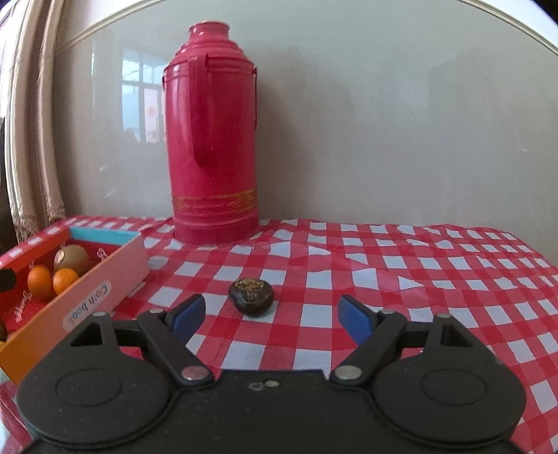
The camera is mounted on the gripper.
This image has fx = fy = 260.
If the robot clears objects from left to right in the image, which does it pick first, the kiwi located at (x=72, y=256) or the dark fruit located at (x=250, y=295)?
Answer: The kiwi.
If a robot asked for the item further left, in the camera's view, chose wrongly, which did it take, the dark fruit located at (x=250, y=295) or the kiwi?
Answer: The dark fruit.
